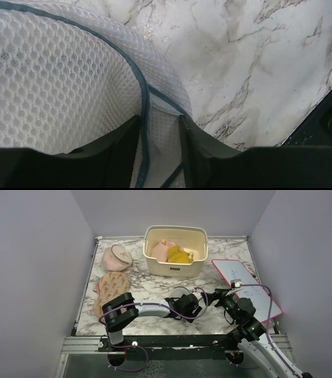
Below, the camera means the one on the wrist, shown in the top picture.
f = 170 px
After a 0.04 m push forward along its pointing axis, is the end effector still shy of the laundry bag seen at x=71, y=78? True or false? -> False
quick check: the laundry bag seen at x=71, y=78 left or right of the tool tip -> Left
